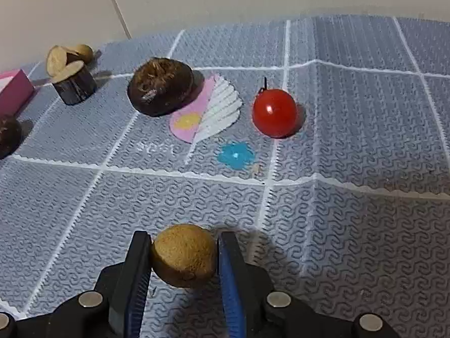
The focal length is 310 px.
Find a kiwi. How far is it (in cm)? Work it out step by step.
Location: (184, 254)
Edges: (184, 223), (184, 288)
Apparent size = 288 - 223 = 65 px
True size ~ 2.5 cm
Distance from the camera = focal length * true size / apparent size = 310 * 2.5 / 65 = 11.9 cm
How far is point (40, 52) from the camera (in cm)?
39.4
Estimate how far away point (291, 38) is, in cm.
24.0
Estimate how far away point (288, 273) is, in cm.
12.0
